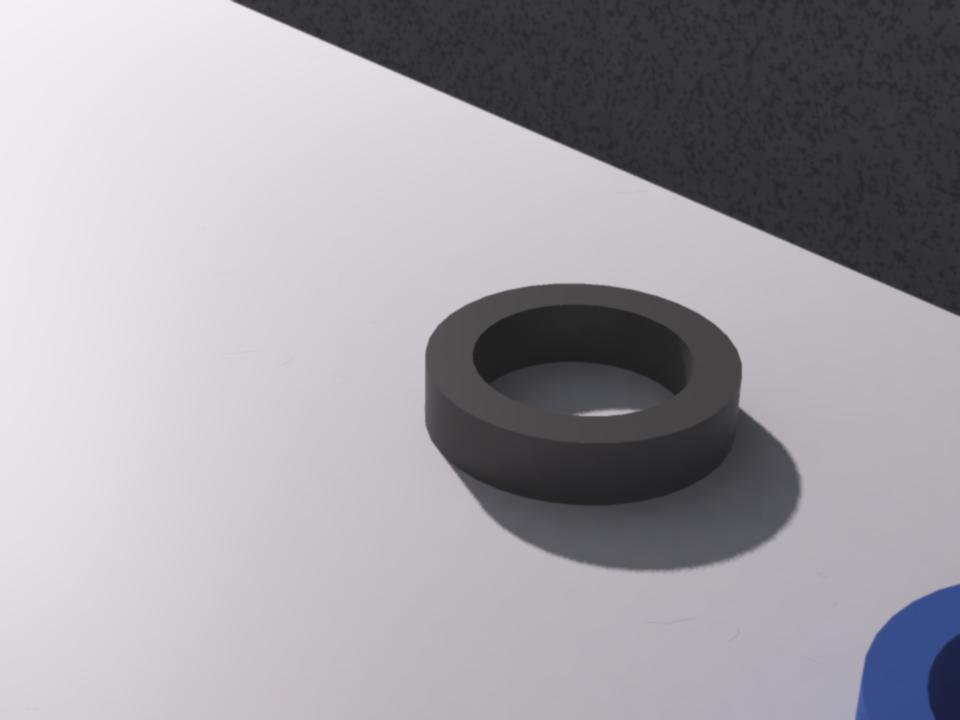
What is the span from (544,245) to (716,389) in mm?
162

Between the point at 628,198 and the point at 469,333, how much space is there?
0.588 ft

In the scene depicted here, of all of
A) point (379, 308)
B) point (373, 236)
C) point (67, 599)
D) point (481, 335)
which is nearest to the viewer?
point (67, 599)

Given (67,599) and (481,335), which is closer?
(67,599)

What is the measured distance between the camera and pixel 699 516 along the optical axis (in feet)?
1.980

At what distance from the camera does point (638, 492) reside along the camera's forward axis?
23.93 inches

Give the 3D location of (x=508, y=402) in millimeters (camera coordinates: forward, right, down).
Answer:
(615, 9, 14)

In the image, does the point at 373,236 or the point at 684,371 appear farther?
the point at 373,236

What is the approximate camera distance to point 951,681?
484 mm

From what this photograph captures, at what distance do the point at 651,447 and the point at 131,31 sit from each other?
0.480 meters

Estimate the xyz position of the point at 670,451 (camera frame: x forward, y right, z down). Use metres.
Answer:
(0.605, 0.061, 0.030)

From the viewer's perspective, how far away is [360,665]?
535 mm

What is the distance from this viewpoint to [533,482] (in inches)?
23.88

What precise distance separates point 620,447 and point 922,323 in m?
0.179

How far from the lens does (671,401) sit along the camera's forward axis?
0.618 meters

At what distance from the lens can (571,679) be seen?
1.746 feet

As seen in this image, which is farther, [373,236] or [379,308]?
[373,236]

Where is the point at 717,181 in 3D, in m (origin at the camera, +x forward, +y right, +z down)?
(1.141, 0.144, -0.109)

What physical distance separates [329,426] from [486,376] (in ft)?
0.201

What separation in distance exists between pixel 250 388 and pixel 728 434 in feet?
0.556

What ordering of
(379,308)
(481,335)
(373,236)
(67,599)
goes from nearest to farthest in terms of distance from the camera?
(67,599), (481,335), (379,308), (373,236)

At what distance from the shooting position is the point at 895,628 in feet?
1.562

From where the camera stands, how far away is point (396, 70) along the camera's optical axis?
1.334 meters
